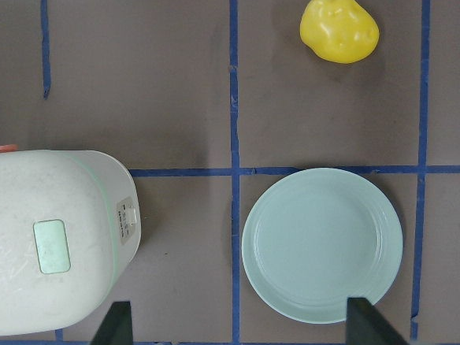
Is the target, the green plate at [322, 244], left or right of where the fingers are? right
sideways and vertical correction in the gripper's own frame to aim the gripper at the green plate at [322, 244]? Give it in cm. 13.5 right, 6.2 down
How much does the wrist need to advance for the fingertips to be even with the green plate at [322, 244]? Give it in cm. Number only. 31.5
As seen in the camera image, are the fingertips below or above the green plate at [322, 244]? below
